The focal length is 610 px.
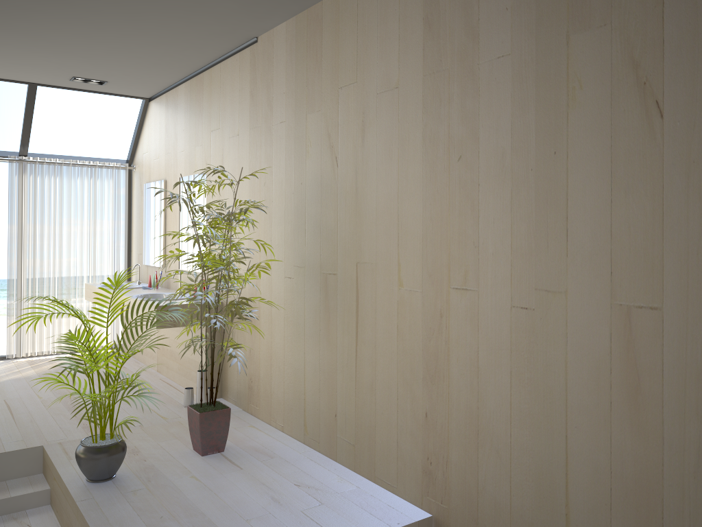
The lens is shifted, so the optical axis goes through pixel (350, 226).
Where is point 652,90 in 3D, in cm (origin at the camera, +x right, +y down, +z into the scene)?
(101, -46, 204)

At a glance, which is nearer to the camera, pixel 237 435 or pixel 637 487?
pixel 637 487

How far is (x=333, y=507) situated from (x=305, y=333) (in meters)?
1.14

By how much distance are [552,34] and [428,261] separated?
1.15m

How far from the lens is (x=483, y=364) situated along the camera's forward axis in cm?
263

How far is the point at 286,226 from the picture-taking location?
404cm

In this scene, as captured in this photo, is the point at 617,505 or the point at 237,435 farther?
the point at 237,435

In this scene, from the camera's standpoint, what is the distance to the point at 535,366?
7.90 feet

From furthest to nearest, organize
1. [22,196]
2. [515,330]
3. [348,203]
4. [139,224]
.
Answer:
[139,224]
[22,196]
[348,203]
[515,330]

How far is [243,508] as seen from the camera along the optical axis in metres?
2.93

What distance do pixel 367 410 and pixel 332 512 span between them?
0.57 m

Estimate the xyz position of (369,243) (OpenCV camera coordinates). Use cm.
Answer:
(10, 9, 330)

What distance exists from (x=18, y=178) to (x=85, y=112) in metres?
10.6

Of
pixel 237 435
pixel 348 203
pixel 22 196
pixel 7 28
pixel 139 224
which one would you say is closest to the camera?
pixel 348 203

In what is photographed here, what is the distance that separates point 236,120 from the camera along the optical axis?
4.71m

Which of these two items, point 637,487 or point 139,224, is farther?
point 139,224

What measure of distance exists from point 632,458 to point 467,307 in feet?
2.89

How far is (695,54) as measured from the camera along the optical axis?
1922 mm

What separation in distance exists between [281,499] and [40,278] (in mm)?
4515

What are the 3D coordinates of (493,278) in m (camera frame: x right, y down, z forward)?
(0.61, 0.22, 2.59)

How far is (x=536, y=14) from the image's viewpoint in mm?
2423

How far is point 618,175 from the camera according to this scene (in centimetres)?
213

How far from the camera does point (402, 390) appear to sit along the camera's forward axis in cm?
307
